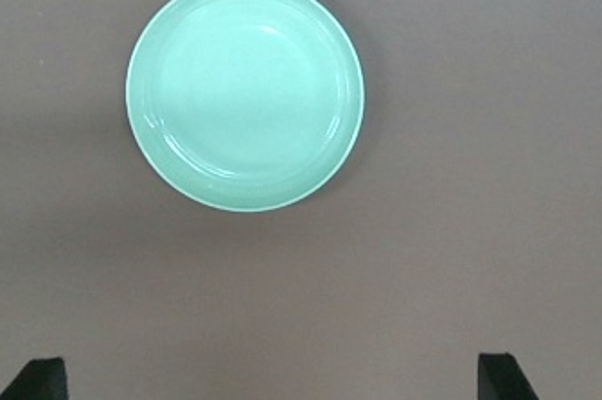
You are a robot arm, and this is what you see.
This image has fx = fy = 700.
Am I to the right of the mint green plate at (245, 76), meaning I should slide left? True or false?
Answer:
True.
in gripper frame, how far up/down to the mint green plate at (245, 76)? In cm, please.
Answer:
The up/down move of the end effector in its own frame that lines it up with the mint green plate at (245, 76) is 4.3cm up.
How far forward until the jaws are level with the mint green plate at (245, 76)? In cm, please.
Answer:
Projected onto the approach axis, the distance from the fingertips to the mint green plate at (245, 76) comes to 44.2cm.
